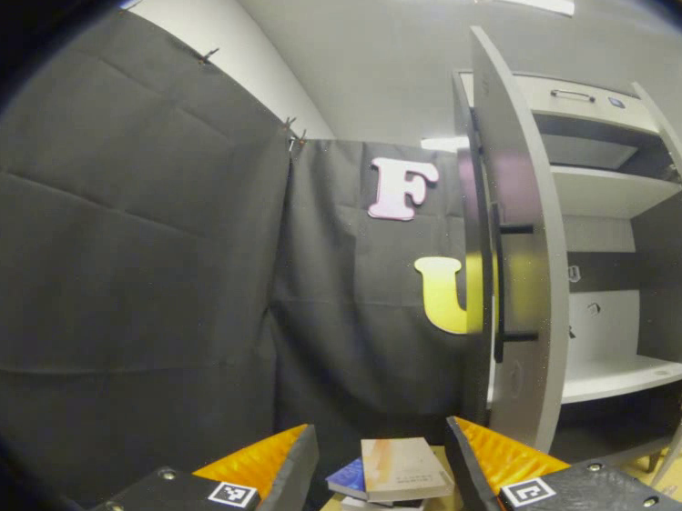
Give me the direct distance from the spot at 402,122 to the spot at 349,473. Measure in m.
3.108
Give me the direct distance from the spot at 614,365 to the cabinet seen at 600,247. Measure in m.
0.378
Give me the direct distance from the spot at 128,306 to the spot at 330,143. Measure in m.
1.110
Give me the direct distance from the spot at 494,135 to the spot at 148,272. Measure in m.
0.745
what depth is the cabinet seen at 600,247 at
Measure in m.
0.555
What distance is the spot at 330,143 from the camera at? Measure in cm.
126.1
